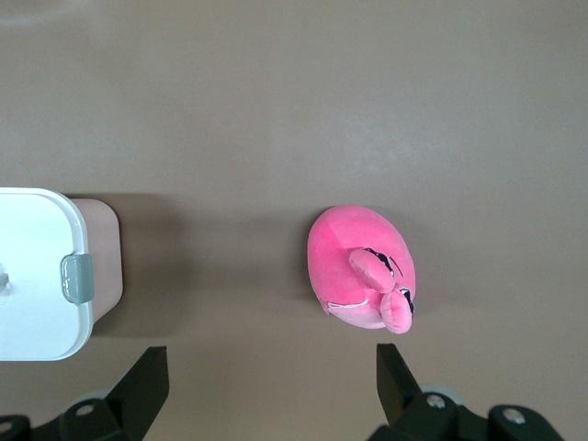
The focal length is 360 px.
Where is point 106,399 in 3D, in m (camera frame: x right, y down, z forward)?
(-0.061, 0.057, 0.114)

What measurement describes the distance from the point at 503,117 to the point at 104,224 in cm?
64.4

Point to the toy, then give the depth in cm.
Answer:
[364,267], 39.9 cm

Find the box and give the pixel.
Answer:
(37, 271)

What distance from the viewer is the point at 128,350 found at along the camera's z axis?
64.1cm

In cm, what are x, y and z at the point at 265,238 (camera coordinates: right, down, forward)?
(-5.3, 2.8, 60.3)

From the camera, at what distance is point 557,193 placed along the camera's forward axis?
1.859 feet

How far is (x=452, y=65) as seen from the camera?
552 mm

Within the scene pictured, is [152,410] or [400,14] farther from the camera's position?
[400,14]

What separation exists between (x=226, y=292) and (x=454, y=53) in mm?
537

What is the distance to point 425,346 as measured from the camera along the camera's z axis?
0.61 meters

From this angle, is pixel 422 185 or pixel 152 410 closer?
pixel 152 410

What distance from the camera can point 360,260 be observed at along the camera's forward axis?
40.7cm

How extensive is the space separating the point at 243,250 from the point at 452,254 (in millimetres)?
351

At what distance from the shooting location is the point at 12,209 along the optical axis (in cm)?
45.0

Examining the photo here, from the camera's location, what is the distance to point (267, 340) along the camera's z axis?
625 millimetres

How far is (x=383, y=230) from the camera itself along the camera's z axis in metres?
0.48

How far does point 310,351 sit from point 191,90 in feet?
1.59

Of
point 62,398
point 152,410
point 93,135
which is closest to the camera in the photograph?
point 152,410
